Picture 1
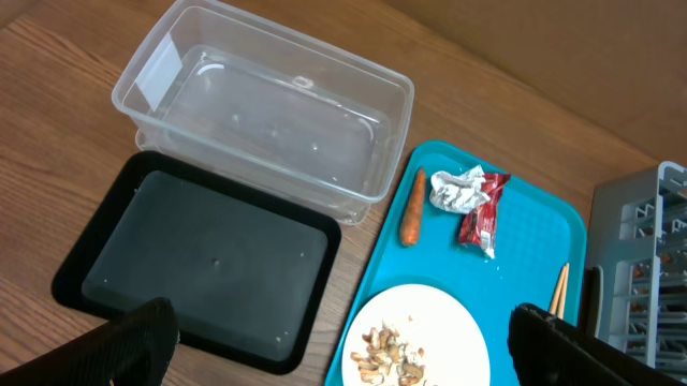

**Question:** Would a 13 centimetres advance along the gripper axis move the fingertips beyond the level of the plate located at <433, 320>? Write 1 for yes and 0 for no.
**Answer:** 0

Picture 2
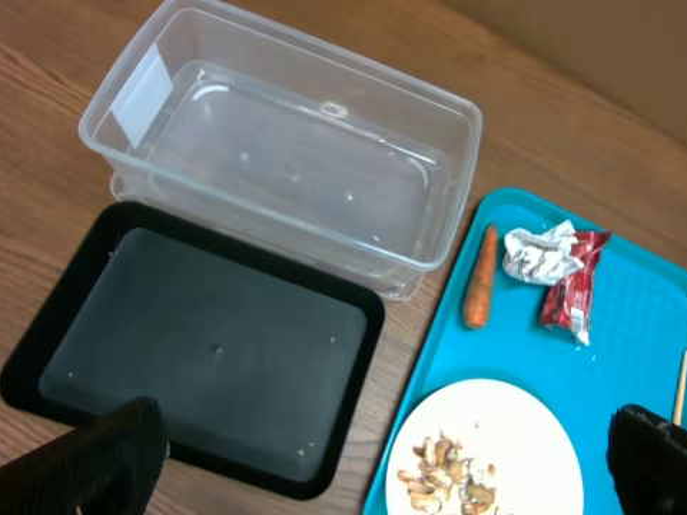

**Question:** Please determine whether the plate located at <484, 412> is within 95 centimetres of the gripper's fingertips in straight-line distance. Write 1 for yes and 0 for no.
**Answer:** 1

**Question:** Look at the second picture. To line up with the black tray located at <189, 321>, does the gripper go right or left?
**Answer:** left

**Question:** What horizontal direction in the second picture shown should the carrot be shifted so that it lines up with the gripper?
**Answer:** left

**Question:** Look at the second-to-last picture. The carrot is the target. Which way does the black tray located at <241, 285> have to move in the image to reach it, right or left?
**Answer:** right

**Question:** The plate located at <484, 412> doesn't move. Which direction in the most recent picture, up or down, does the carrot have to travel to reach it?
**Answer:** down

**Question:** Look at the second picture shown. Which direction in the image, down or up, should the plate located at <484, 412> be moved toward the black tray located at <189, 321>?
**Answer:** up

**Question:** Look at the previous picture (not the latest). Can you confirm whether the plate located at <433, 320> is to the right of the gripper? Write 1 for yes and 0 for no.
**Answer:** 1

